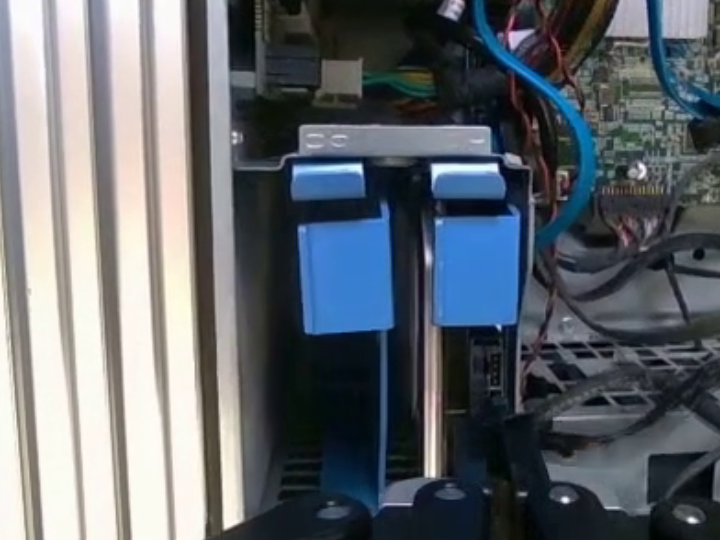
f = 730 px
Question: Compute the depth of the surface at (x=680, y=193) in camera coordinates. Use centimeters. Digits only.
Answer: 29.9

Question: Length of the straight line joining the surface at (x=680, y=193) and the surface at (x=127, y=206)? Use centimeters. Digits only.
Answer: 23.6

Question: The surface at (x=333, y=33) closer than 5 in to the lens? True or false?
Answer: False

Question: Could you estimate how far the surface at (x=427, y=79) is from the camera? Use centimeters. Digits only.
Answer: 23.9

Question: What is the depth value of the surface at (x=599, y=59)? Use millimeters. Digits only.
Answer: 292

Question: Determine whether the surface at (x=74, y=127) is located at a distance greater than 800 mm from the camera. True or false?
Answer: False

